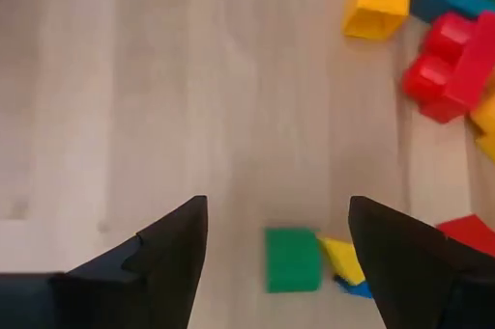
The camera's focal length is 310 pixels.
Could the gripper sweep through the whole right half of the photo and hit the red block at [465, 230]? yes
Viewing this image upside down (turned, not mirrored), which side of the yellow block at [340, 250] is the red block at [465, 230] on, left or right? left
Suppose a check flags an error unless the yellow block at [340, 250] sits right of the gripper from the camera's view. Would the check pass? yes
